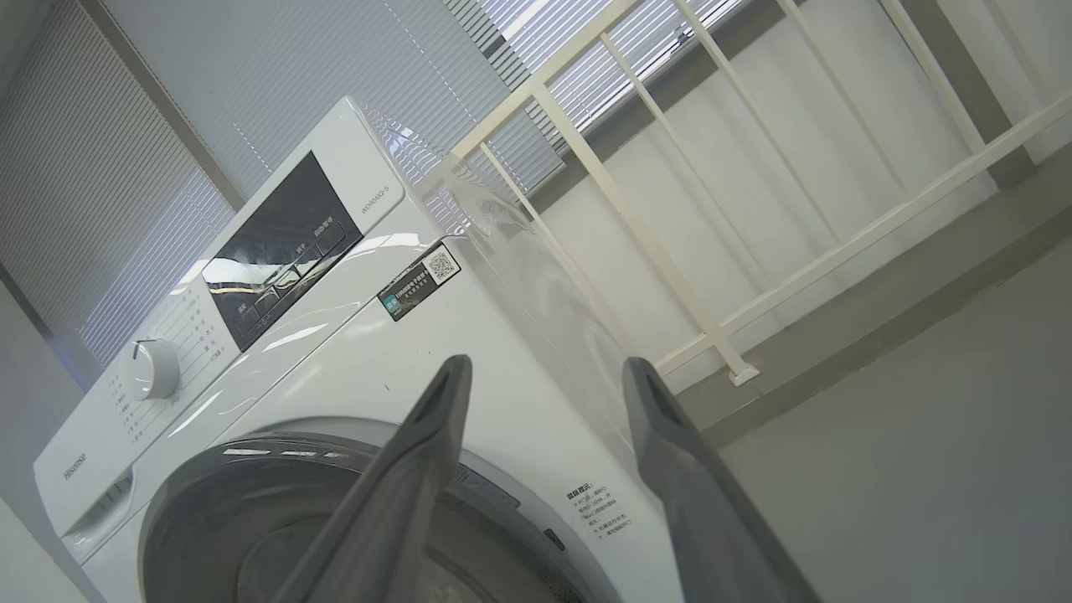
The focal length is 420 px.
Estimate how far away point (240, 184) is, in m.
1.11
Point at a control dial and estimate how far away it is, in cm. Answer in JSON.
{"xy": [151, 361], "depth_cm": 33.1}
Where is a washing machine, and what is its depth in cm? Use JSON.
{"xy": [378, 270], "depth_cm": 28.3}
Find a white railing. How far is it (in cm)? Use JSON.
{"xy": [854, 241], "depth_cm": 100.2}
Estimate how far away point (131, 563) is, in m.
0.39
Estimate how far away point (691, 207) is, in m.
1.05
